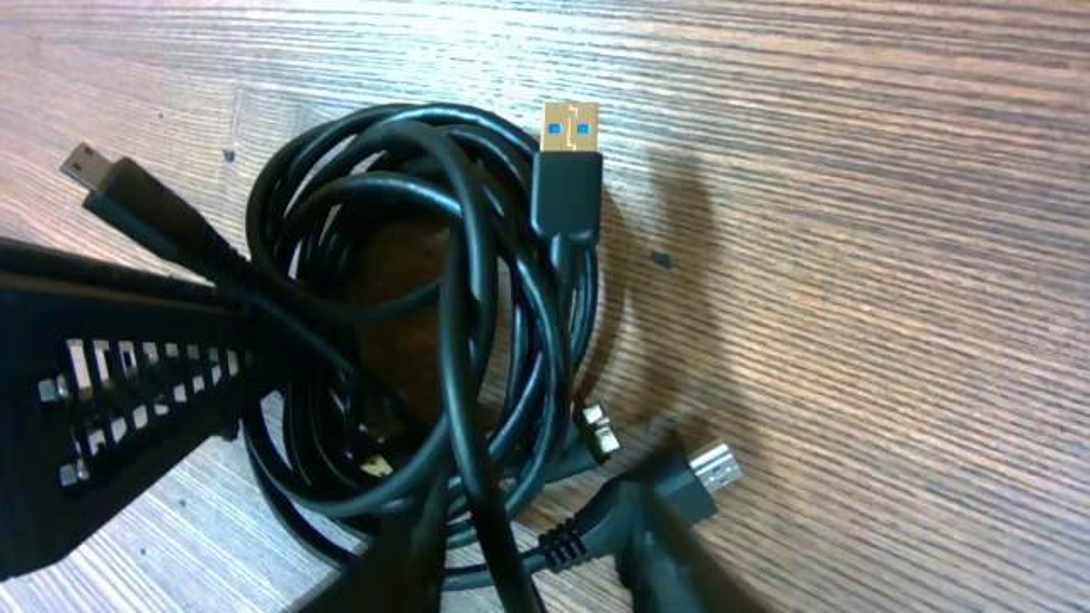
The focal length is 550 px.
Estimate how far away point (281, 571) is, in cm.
20.8
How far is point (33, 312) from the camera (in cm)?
10.6
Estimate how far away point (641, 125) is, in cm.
14.3
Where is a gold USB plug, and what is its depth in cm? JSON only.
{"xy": [569, 118], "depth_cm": 11.1}
